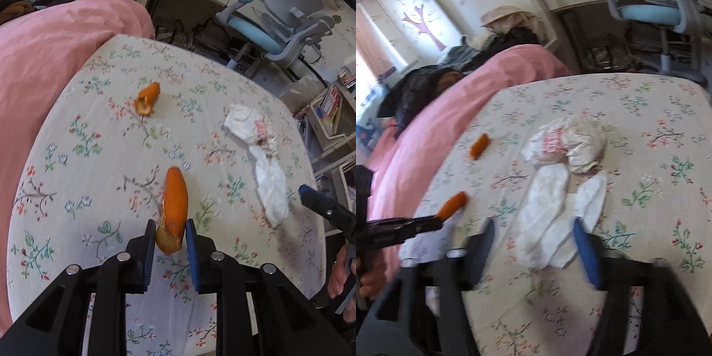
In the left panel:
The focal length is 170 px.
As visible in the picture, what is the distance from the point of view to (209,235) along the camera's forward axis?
15.1 centimetres

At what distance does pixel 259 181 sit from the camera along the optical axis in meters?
0.197

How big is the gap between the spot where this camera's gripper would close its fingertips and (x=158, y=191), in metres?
0.035

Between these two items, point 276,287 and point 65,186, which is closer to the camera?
point 276,287

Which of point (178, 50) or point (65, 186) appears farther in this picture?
point (178, 50)

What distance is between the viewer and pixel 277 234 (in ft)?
0.621

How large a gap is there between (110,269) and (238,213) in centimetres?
15.1

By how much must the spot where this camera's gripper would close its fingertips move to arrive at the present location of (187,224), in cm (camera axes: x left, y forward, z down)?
(-1.2, -2.0, -0.8)

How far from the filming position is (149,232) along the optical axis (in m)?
0.091

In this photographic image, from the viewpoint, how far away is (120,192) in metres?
0.134

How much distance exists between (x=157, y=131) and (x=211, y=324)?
209 millimetres

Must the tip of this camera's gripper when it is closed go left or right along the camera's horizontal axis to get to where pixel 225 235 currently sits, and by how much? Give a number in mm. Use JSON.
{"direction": "right", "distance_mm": 55}

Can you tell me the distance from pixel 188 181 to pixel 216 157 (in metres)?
0.052

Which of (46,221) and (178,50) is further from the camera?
(178,50)

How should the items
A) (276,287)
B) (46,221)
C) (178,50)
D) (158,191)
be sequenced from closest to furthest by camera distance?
(276,287), (46,221), (158,191), (178,50)

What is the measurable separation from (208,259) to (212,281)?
0.041 feet

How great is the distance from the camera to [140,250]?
76 mm

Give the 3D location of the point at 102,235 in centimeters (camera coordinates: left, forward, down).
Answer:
(5.8, 11.5, 4.4)

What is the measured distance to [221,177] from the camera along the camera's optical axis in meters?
0.185

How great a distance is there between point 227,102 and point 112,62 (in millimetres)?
197

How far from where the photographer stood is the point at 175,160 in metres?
0.169

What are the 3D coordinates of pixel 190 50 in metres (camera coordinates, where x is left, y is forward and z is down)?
(-0.105, 1.018, -0.990)

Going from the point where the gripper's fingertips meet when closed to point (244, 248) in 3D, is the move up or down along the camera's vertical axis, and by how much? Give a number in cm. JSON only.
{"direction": "down", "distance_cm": 3.7}

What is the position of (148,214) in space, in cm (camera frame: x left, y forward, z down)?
(2.5, 13.7, 3.1)

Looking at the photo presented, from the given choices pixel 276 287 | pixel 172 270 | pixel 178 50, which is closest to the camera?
pixel 276 287

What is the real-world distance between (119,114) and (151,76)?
9.6cm

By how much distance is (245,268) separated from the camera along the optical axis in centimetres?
6.7
